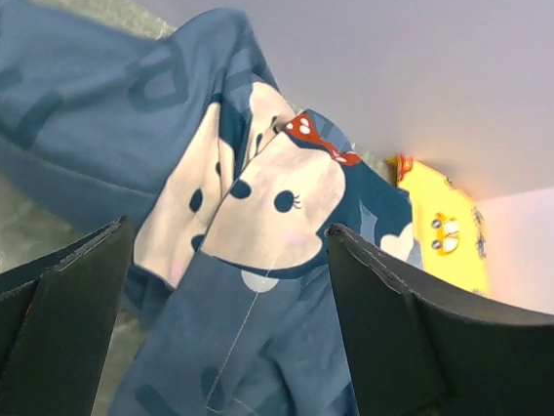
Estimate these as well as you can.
Measured left/right from the fingertips, the cloth at 173,133 sits 1.6 inches left.
The approach-axis offset between the TCP and the cloth at 173,133 is 3.7 inches.
